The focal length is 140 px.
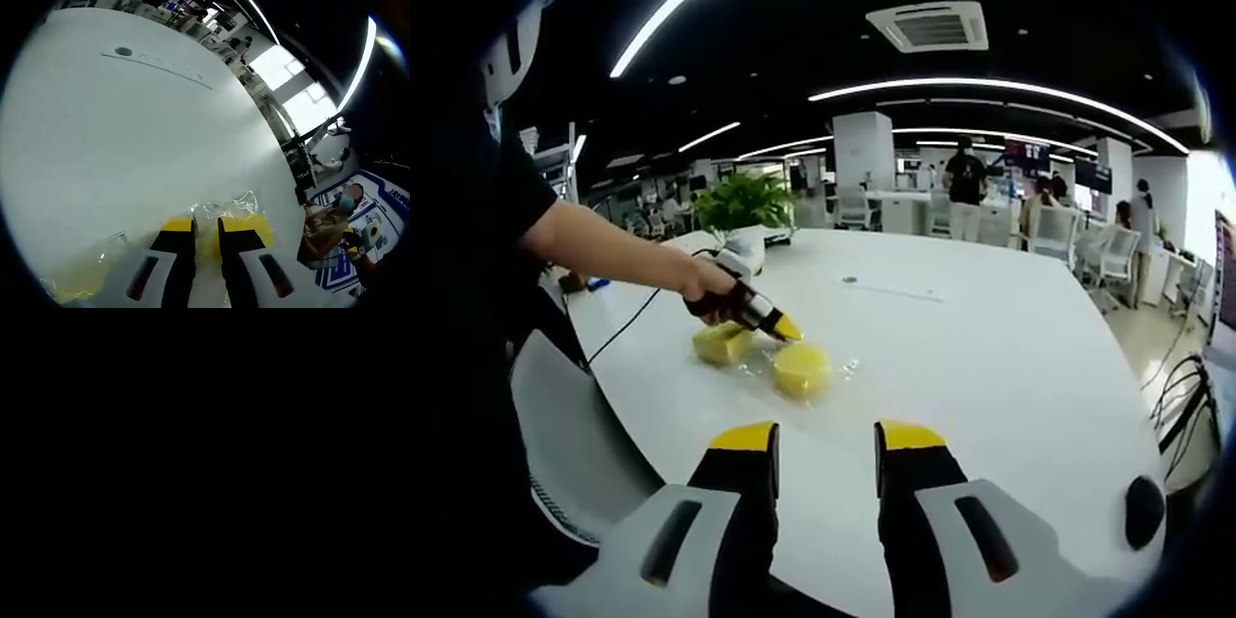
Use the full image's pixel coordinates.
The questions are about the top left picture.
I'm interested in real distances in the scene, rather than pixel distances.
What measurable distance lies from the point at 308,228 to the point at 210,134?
1.05m

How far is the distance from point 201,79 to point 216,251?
14.74 inches

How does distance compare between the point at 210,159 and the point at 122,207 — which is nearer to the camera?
the point at 122,207

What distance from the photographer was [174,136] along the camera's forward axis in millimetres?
173

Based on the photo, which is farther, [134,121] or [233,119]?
[233,119]

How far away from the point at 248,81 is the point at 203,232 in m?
4.80

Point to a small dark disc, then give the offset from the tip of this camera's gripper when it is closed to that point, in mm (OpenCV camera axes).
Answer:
[123, 51], offset (-165, -253, 46)

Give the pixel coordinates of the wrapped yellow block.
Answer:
[259, 229]

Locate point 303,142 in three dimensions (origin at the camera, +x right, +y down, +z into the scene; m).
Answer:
(0.611, -0.072, 0.708)

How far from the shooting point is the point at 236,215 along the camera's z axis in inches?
6.96

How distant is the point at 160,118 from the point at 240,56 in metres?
3.64

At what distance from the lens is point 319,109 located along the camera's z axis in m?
3.24

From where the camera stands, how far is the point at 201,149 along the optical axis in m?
0.20

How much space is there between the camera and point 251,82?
12.997ft

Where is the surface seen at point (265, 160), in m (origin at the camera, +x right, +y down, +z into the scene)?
(0.163, 0.019, 0.362)

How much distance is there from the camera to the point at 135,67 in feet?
0.58

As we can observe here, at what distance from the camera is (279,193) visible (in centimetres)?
34.1

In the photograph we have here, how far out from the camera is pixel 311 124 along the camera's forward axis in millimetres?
3485

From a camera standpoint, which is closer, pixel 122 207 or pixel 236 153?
pixel 122 207
